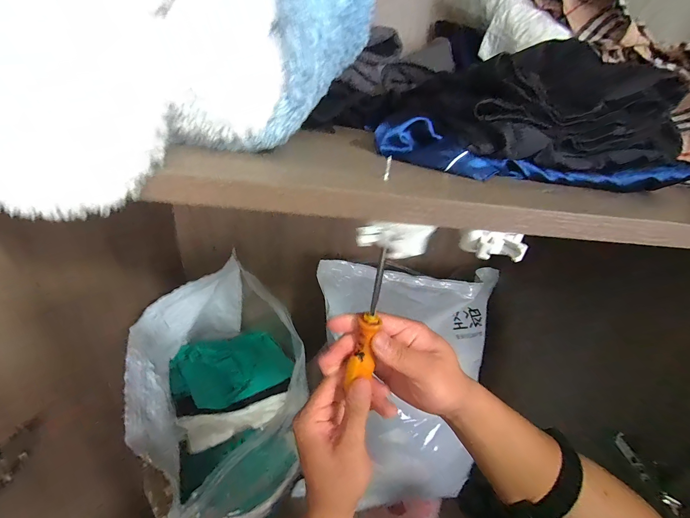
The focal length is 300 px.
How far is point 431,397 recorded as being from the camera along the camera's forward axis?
26.3cm

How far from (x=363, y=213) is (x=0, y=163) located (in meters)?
0.18

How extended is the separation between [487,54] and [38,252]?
2.235 feet

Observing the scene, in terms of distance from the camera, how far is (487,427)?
287 mm

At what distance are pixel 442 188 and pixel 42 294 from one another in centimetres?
49.1

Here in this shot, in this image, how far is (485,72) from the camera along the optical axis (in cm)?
26.2

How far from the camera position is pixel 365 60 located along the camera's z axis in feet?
1.32

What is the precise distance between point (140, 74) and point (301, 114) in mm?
99

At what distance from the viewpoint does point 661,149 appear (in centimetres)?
27.2

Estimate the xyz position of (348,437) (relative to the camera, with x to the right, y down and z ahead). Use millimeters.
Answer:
(3, 156, 265)

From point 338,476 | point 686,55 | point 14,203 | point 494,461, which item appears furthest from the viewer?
point 686,55

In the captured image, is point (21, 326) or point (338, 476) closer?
point (338, 476)

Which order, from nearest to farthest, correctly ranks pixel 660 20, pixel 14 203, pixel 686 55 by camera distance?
pixel 14 203, pixel 686 55, pixel 660 20

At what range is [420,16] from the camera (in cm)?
61.3

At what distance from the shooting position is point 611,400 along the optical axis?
0.57m

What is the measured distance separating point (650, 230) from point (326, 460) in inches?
11.73

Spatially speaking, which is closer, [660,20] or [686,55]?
[686,55]

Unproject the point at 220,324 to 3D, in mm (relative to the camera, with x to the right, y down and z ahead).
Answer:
(-314, 164, 766)

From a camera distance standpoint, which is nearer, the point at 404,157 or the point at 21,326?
the point at 404,157

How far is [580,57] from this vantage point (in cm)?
37.9

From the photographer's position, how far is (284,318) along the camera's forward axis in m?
0.54

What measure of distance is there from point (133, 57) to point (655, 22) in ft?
2.28

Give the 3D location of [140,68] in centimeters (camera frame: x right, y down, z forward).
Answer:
(-12.5, -11.6, 18.6)
